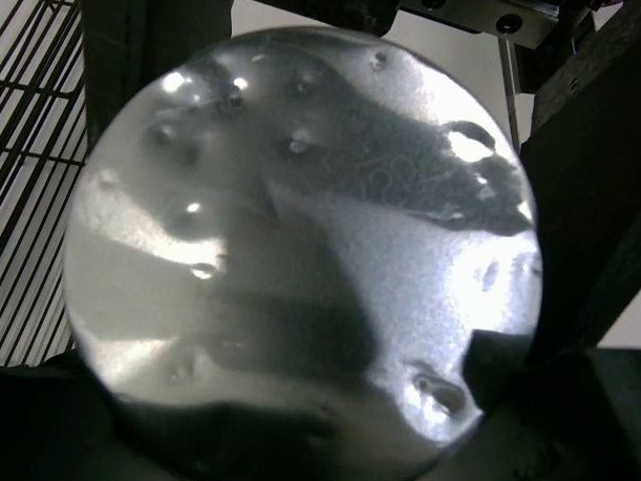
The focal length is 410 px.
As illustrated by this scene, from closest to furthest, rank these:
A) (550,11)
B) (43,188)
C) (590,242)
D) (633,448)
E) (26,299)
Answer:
(633,448) < (590,242) < (550,11) < (26,299) < (43,188)

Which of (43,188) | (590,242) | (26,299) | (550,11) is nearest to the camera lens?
(590,242)

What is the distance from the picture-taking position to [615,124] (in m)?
0.071

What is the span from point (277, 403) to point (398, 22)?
1.945 feet

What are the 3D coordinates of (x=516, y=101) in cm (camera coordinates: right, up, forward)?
(23.7, 16.8, 49.8)

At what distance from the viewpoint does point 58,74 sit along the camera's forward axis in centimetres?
47.7

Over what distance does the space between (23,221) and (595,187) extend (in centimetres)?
49.4

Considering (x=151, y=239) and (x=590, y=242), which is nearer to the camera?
(x=151, y=239)

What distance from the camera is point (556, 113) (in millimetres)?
90

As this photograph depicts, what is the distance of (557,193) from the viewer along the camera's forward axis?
0.266ft

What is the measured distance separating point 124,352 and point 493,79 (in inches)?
22.39

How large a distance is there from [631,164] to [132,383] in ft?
0.247

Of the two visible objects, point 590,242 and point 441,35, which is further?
point 441,35

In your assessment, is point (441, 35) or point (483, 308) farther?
point (441, 35)

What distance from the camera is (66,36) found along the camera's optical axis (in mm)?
502

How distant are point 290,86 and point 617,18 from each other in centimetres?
7.2

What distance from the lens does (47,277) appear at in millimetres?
398

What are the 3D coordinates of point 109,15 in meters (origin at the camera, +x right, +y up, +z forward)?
(-0.029, 0.031, 0.056)

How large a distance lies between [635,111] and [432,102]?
4.0cm

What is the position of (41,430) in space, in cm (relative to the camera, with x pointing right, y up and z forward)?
(-2.1, -1.4, 3.0)

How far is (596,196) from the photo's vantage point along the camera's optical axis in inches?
2.77

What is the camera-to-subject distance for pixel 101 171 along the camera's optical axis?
0.161ft

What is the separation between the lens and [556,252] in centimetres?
7.6
